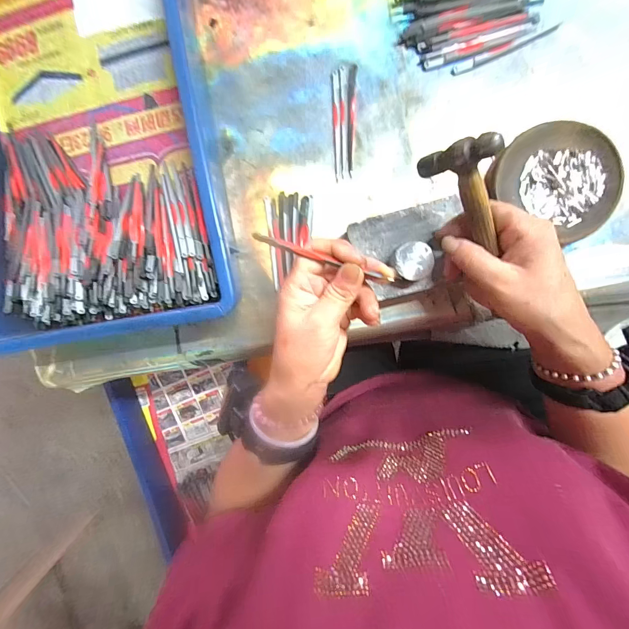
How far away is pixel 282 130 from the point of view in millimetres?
343

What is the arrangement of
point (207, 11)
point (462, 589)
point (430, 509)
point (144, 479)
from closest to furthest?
point (462, 589), point (430, 509), point (207, 11), point (144, 479)

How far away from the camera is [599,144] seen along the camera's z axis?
296 millimetres

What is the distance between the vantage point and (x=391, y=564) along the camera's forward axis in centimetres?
19.8

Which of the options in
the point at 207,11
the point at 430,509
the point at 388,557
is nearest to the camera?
the point at 388,557

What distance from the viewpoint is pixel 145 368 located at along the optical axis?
387 millimetres

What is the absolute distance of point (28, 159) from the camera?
366mm

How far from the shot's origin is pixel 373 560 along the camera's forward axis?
0.659ft

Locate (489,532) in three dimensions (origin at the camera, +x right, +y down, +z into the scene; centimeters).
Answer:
(11.0, 13.7, 20.0)

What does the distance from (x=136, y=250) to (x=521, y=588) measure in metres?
0.39

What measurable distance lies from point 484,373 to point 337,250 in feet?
1.17

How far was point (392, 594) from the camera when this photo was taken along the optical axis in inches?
7.15

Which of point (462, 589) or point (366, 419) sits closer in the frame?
point (462, 589)

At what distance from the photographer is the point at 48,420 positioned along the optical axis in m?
1.01

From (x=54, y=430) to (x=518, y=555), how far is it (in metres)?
1.28

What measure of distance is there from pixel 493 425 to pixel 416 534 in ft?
0.39

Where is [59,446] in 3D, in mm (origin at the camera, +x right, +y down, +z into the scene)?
(-822, 425, 1025)

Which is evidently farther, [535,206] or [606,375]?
[535,206]

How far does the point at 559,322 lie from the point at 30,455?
1.46 metres

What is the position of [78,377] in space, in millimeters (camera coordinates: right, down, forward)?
(-300, 79, 403)

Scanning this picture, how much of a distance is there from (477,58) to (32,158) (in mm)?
492

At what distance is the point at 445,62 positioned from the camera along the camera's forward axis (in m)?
0.31

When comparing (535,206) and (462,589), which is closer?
(462,589)
